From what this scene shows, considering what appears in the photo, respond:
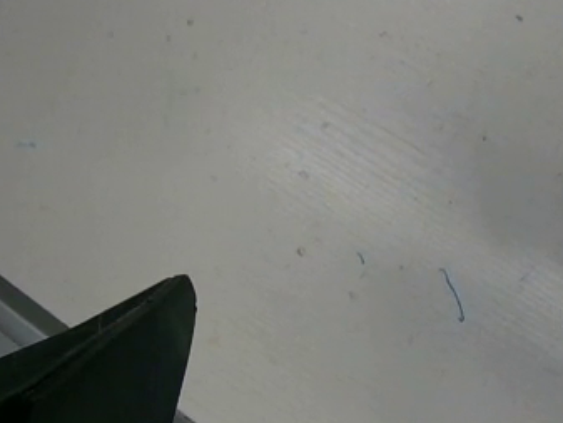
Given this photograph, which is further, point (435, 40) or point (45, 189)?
point (45, 189)

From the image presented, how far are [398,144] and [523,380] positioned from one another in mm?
112

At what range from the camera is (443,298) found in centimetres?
27.5

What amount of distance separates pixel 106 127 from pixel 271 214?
109 mm

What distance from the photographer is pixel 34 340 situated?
406mm

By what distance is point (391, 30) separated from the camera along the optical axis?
27.4 cm

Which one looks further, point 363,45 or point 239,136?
point 239,136

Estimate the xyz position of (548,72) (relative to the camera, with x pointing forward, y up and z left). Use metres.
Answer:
(0.242, 0.054, -0.103)

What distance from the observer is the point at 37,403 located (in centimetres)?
8.9

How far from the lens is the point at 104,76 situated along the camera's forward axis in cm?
36.0

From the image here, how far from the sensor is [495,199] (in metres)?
0.258

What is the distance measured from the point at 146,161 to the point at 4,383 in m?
0.267

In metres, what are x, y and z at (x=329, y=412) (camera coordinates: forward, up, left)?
(0.312, -0.095, -0.023)

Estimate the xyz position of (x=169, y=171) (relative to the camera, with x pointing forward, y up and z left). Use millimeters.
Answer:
(345, 20, 55)

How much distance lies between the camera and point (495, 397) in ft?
0.878

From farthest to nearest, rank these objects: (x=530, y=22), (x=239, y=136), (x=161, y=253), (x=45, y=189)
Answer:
1. (x=45, y=189)
2. (x=161, y=253)
3. (x=239, y=136)
4. (x=530, y=22)

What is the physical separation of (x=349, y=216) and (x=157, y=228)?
111 mm

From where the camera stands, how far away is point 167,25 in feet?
1.099

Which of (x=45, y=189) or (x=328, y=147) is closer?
(x=328, y=147)

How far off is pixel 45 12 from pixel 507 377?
0.995 feet

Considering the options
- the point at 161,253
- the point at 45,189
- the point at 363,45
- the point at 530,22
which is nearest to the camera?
the point at 530,22

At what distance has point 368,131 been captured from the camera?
0.933 ft

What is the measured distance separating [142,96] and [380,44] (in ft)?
0.435
